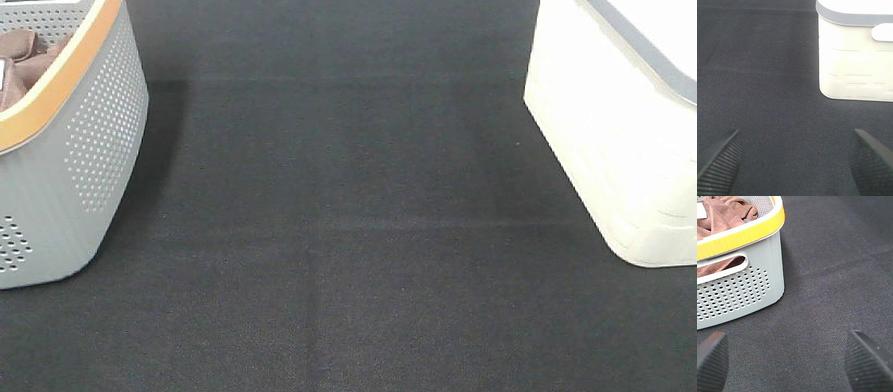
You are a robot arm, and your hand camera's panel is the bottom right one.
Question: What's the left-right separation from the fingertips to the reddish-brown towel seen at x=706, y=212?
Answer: 0.152 metres left

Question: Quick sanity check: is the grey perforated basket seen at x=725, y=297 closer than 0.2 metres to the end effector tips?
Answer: nope

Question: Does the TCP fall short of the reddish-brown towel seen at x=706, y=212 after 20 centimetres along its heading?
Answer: yep

